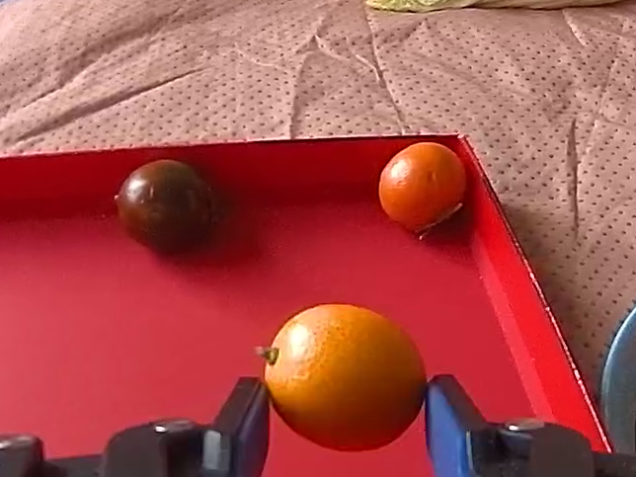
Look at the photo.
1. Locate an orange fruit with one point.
(346, 373)
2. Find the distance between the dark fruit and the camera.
Its depth is about 0.295 m.
